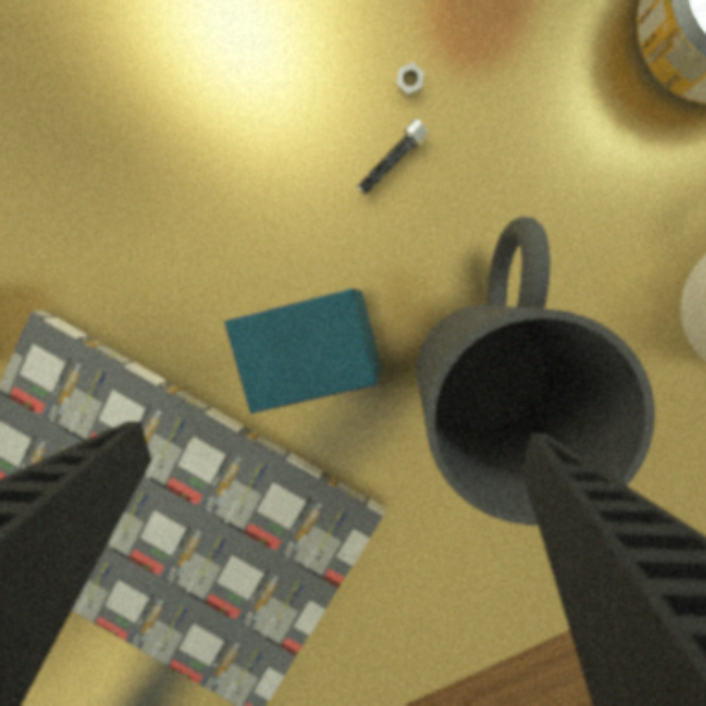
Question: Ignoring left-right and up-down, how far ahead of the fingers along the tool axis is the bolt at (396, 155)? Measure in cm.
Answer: 15.5 centimetres

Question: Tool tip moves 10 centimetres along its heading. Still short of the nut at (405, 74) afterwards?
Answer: Yes

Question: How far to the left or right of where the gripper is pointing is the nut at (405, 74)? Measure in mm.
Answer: Right 23 millimetres

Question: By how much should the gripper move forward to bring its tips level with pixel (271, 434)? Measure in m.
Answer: 0.111 metres

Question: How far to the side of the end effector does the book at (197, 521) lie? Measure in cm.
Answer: Left 9.8 centimetres

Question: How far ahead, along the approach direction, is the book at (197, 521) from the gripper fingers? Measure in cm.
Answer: 8.6 centimetres

